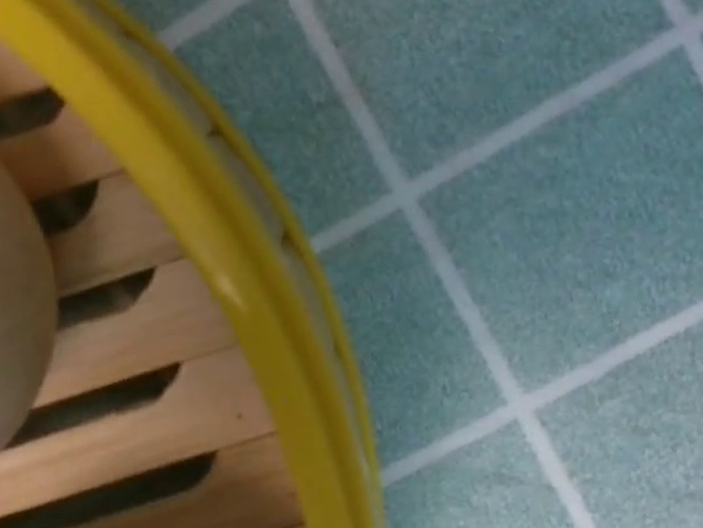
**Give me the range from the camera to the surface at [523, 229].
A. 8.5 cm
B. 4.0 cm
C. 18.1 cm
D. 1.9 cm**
C

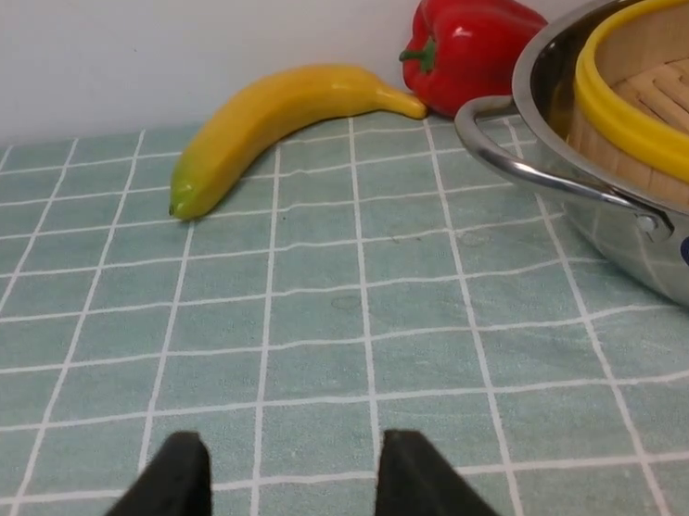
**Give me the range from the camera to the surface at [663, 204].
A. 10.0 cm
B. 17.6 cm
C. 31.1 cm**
C

